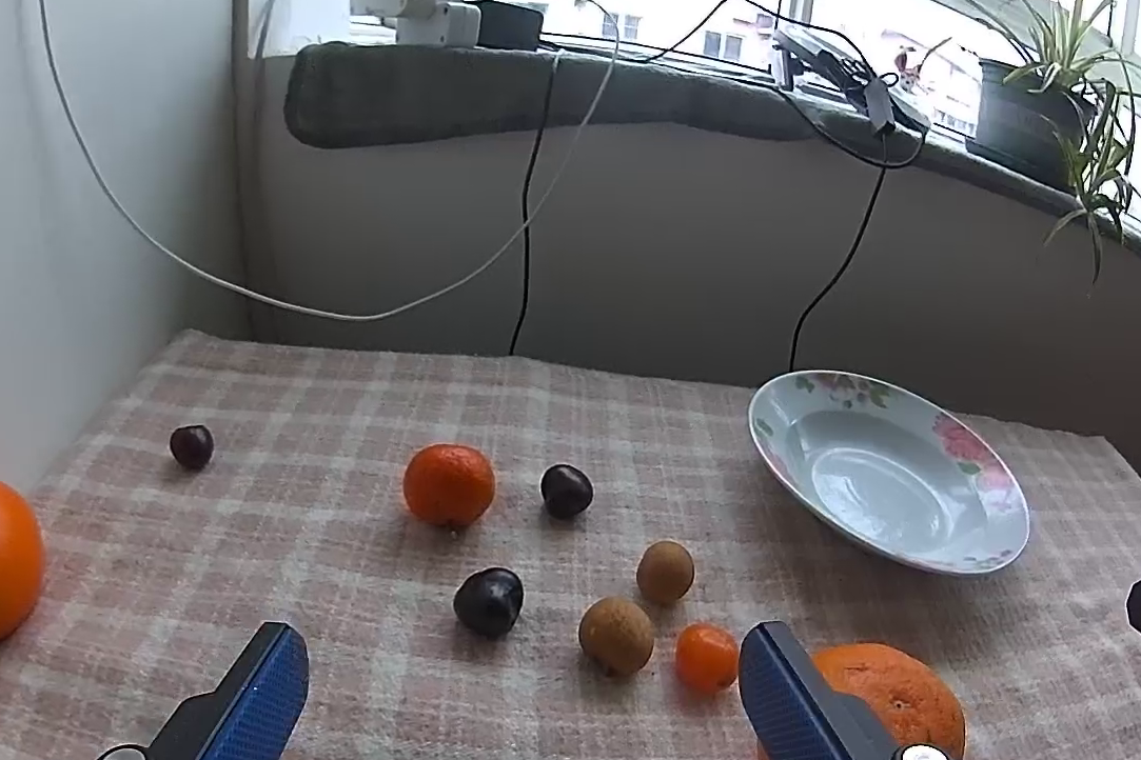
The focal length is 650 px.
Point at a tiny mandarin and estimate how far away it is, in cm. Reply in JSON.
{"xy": [708, 657], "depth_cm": 22.6}
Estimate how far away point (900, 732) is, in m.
0.16
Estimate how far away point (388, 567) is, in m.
0.27
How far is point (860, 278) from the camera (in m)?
0.50
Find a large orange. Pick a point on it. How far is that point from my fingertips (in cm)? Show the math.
Where the fingertips would meet: at (522, 625), depth ≈ 13.1 cm
Large orange: at (451, 481), depth ≈ 27.8 cm
Forward = object depth − fingertip depth = 27.8 − 13.1 = 14.7 cm
Right of the fingertips ≈ -3.1 cm
Down from the fingertips ≈ -2.4 cm
Distance = √(forward² + right² + down²) = √(14.7² + (-3.1)² + (-2.4)²) = 15.2 cm
